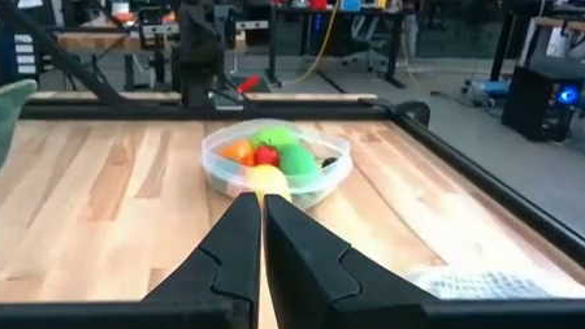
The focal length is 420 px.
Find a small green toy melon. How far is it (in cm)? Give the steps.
Pixel: (277, 135)
Endpoints: (250, 141), (295, 135)
Size in the image = sqrt((295 - 250)**2 + (141 - 135)**2) = 45 px
Physical size ~ 6.1 cm
Depth = focal length * physical size / size in the image = 420 * 6.1 / 45 = 56.9 cm
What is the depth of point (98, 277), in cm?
36.5
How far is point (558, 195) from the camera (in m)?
2.23
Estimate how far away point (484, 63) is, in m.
4.75
